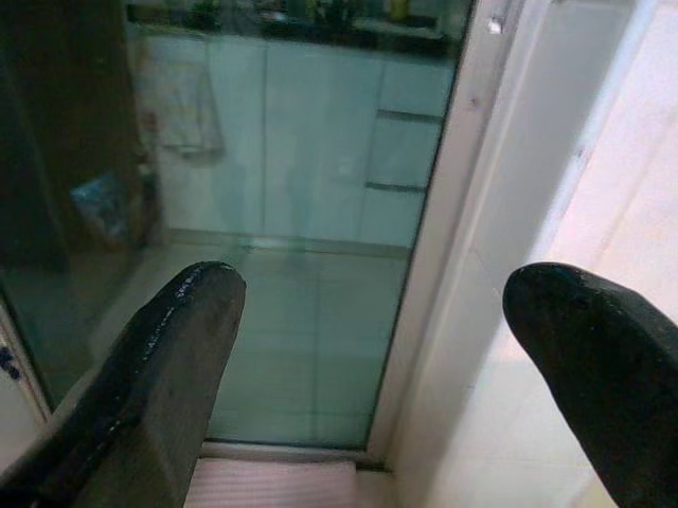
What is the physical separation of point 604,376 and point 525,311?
2.4 cm

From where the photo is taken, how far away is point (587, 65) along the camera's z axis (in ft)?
1.226

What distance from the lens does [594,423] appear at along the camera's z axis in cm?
7.4

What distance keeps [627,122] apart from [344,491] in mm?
777

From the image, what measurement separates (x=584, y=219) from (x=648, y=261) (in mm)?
82

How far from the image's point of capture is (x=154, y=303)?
7.5cm

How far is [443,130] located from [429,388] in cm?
40.7

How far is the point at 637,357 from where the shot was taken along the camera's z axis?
65mm

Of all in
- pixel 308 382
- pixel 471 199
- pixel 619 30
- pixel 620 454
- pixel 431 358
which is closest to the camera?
pixel 620 454

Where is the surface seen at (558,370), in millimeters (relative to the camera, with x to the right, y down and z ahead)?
(43, 23, 83)

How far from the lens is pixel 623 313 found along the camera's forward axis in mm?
69

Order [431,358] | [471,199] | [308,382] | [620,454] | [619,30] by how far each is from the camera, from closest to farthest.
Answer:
[620,454]
[619,30]
[471,199]
[431,358]
[308,382]

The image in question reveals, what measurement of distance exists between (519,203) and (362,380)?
488 millimetres

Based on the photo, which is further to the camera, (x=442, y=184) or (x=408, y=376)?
(x=408, y=376)

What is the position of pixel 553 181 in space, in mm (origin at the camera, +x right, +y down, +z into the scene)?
(209, -67, 418)

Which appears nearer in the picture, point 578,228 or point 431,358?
point 578,228

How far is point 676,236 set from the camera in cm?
39.1

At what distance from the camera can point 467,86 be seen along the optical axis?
475 mm

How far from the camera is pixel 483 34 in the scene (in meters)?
0.445

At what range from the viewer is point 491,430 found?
22.39 inches

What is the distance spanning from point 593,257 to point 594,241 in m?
0.018

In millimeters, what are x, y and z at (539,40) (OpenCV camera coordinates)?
(195, -205, 416)
